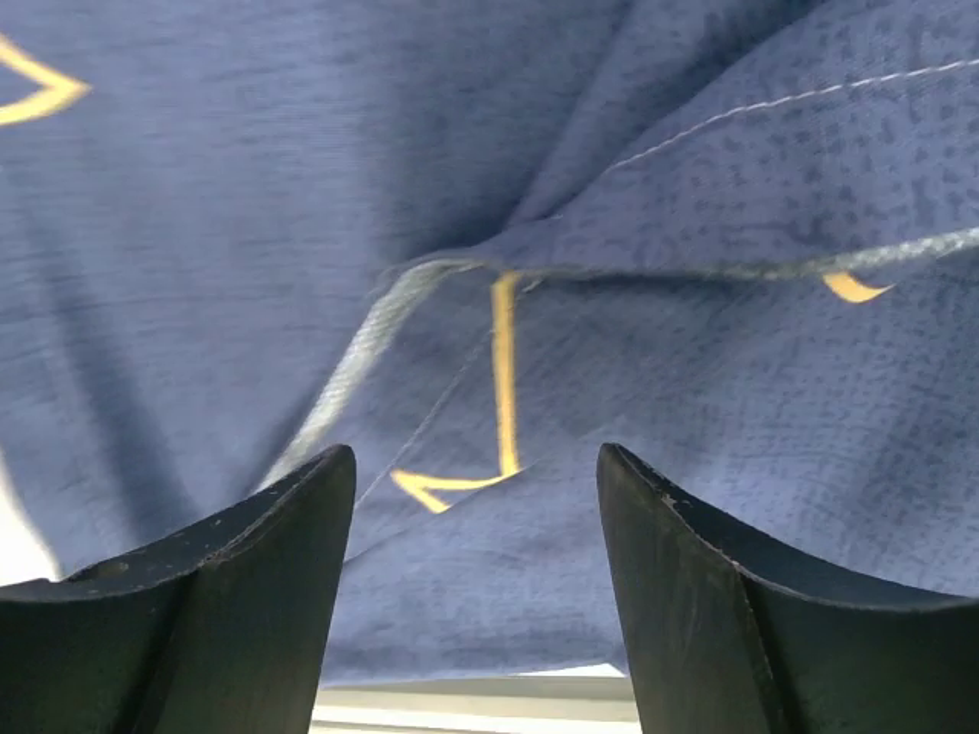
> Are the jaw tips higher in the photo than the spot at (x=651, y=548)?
yes
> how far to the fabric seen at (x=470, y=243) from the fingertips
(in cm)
5.1 cm
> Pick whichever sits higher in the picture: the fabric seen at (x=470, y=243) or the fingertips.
the fabric seen at (x=470, y=243)
